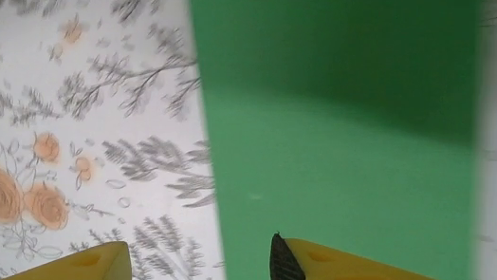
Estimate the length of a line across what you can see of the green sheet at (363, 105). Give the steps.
True span ≈ 10.7 cm
Endpoints: (205, 105), (474, 105)
Apparent span = 474 − 205 = 269 px
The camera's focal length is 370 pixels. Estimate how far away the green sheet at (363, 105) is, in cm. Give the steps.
Depth = focal length × true span ÷ apparent span = 370 × 10.7 ÷ 269 = 14.7 cm
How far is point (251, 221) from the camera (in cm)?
17.8
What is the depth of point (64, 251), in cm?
22.9
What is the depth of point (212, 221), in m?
0.188
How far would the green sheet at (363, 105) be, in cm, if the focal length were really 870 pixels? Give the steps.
Depth = focal length × true span ÷ apparent span = 870 × 10.7 ÷ 269 = 34.6 cm
